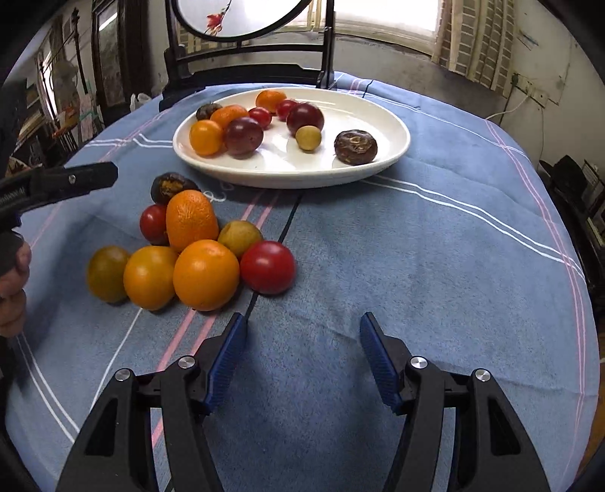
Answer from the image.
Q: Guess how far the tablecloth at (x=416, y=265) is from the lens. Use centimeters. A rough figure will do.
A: Depth: 14 cm.
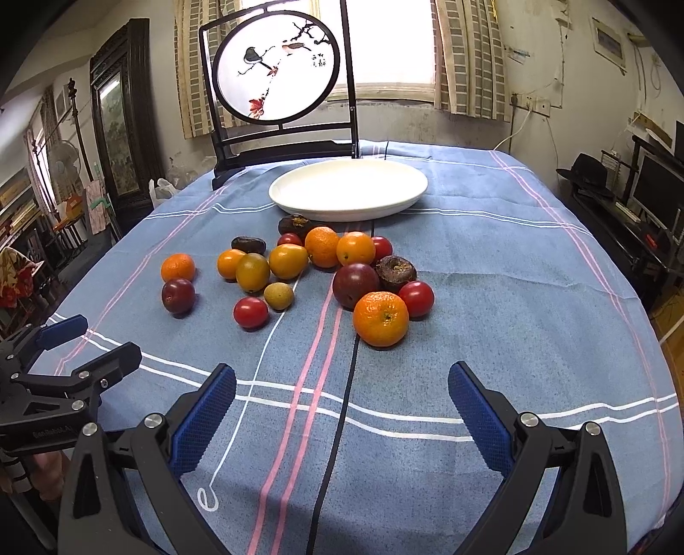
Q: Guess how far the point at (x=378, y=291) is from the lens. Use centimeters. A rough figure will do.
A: Depth: 22 cm.
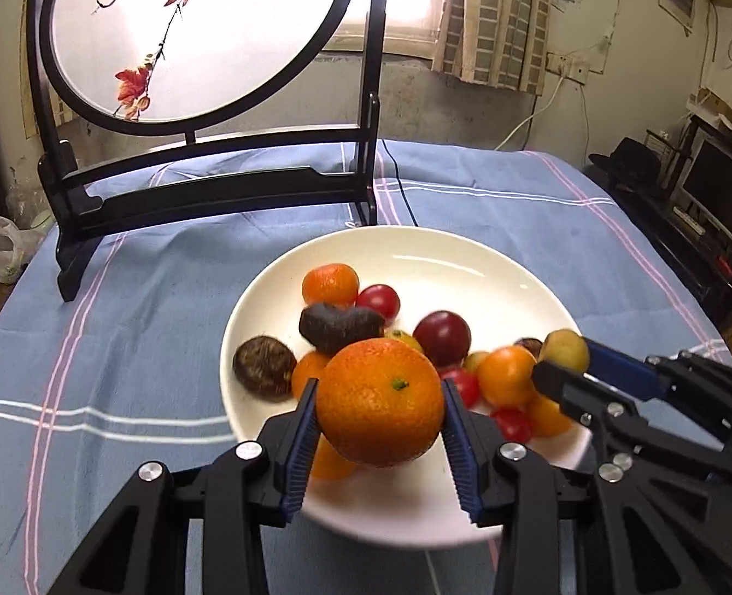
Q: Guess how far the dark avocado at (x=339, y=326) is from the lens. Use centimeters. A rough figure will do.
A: Depth: 17 cm.
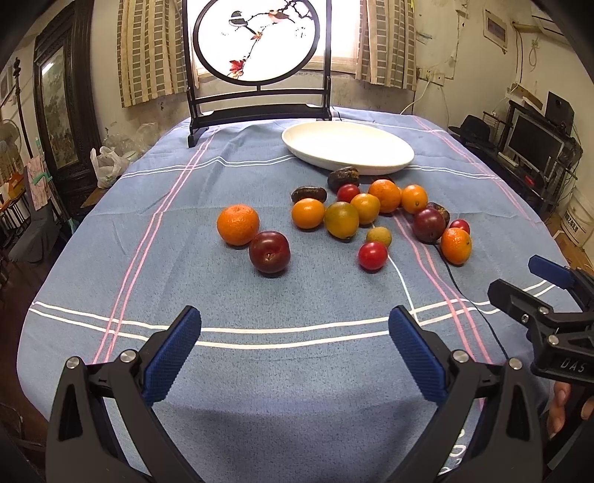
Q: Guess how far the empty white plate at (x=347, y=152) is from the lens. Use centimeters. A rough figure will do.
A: Depth: 41 cm.
